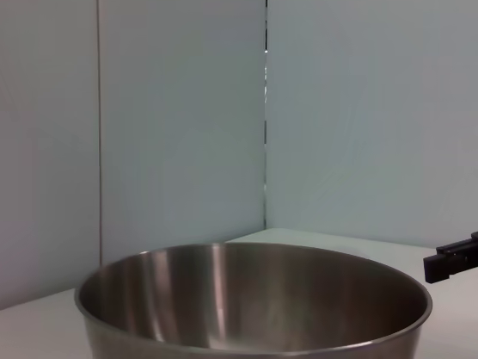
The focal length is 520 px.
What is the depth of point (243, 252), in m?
0.441
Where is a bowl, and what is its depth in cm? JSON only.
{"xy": [254, 303], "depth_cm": 42.7}
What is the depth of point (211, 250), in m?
0.440
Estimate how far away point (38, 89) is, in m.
0.592
